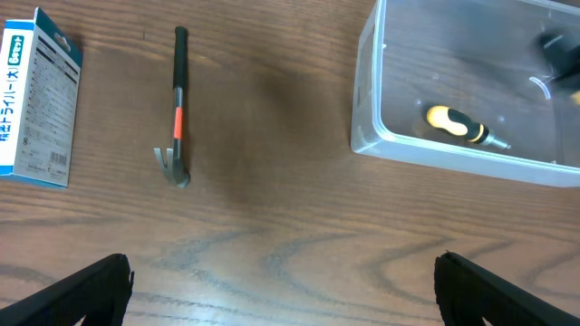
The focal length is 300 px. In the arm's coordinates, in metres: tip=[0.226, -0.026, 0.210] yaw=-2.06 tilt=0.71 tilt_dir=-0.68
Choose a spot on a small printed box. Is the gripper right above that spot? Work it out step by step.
Small printed box: pixel (33, 100)
Spot straight below the gripper: (256, 244)
Error right in the image: about -0.194 m
Error up in the image: about 0.116 m
Image right, in the arm's axes = (cos(yaw), sin(yaw)) = (cos(-2.06), sin(-2.06)) = (-0.470, -0.883)
Image up, in the arm's axes = (-sin(yaw), cos(yaw)) = (0.883, -0.470)
Move = error right * image right + error up * image up = -0.194 * (-0.470, -0.883) + 0.116 * (0.883, -0.470) = (0.194, 0.117) m
New position = tip + move = (0.226, -0.026) + (0.194, 0.117) = (0.420, 0.091) m
Distance to move = sqrt(0.194^2 + 0.117^2) = 0.227 m
Lined up (within 0.02 m)? 0.227 >= 0.02, so no
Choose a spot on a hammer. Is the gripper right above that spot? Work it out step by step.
Hammer: pixel (179, 100)
Spot straight below the gripper: (256, 244)
Error right in the image: about -0.089 m
Error up in the image: about 0.150 m
Image right, in the arm's axes = (cos(yaw), sin(yaw)) = (cos(-2.06), sin(-2.06)) = (-0.470, -0.883)
Image up, in the arm's axes = (-sin(yaw), cos(yaw)) = (0.883, -0.470)
Move = error right * image right + error up * image up = -0.089 * (-0.470, -0.883) + 0.150 * (0.883, -0.470) = (0.174, 0.008) m
New position = tip + move = (0.226, -0.026) + (0.174, 0.008) = (0.400, -0.018) m
Distance to move = sqrt(0.174^2 + 0.008^2) = 0.174 m
Lined up (within 0.02 m)? 0.174 >= 0.02, so no
